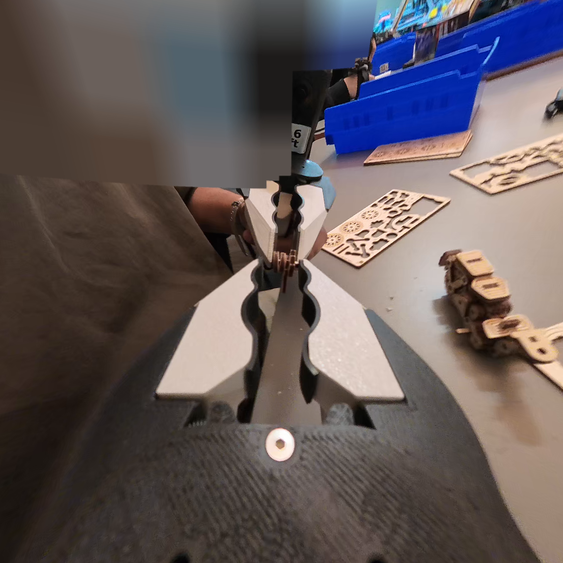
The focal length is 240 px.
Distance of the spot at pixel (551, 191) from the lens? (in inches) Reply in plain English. The spot at pixel (551, 191) sits 10.5 in from the camera.
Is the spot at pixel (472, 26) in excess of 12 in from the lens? yes
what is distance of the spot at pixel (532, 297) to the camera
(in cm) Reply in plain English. Seen from the camera, the spot at pixel (532, 297) lies at a depth of 18.9 cm.
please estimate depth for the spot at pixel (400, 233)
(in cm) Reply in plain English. The camera sees the spot at pixel (400, 233) at a depth of 29.6 cm.
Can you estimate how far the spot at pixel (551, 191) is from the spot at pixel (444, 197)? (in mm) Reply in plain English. Straight-line distance, the spot at pixel (444, 197) to the spot at pixel (551, 191): 100 mm.
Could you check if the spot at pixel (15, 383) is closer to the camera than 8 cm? no
